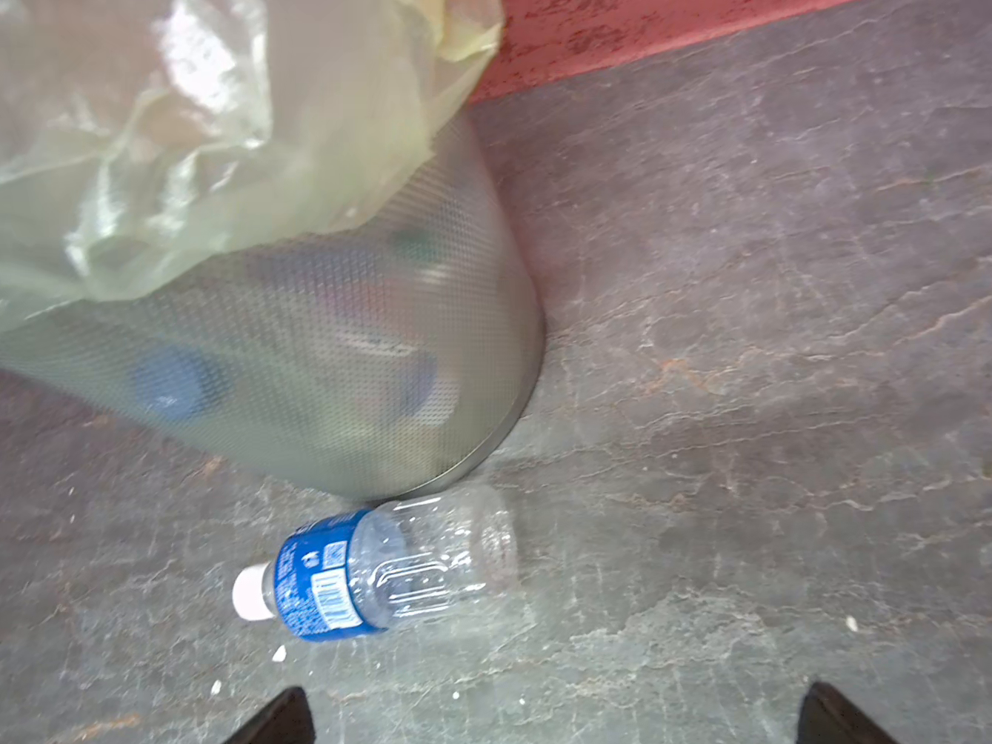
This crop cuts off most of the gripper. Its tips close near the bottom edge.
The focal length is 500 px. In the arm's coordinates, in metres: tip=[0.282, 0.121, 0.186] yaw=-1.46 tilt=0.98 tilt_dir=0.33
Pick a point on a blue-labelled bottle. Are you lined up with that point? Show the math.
Blue-labelled bottle: pixel (381, 566)
Spot straight below the gripper: (656, 710)
Offset right in the image ≈ -0.122 m
Offset up in the image ≈ 0.061 m
Image right, in the arm's axes = (cos(yaw), sin(yaw)) = (cos(-1.46), sin(-1.46)) = (0.111, -0.994)
Image up, in the arm's axes = (-sin(yaw), cos(yaw)) = (0.994, 0.111)
Move = offset right * image right + offset up * image up = -0.122 * (0.111, -0.994) + 0.061 * (0.994, 0.111) = (0.047, 0.128) m
Goal = tip + move = (0.282, 0.121) + (0.047, 0.128) = (0.329, 0.249) m
Distance to move = sqrt(0.047^2 + 0.128^2) = 0.136 m
Lined up (within 0.02 m)? 0.136 >= 0.02, so no
